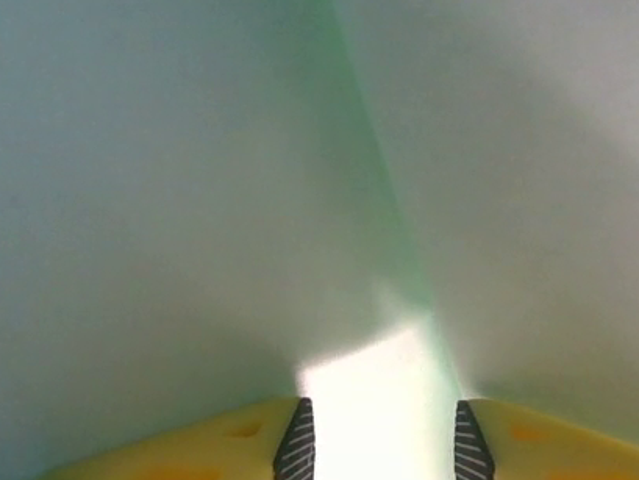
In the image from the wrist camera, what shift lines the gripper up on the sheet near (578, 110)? Right by 2.2 cm, then up by 5.1 cm
